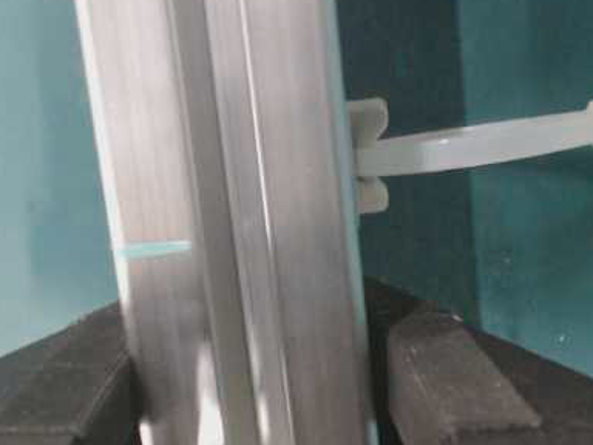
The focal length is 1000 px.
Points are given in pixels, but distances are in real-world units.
From the point at (x=110, y=108) to the point at (x=199, y=218) it is 0.016 meters.
The straight-line distance between the point at (x=332, y=348) and the point at (x=182, y=407) is 0.018 meters.
Weighing the point at (x=175, y=238) against the point at (x=397, y=71) for camera distance, the nearer is the point at (x=175, y=238).
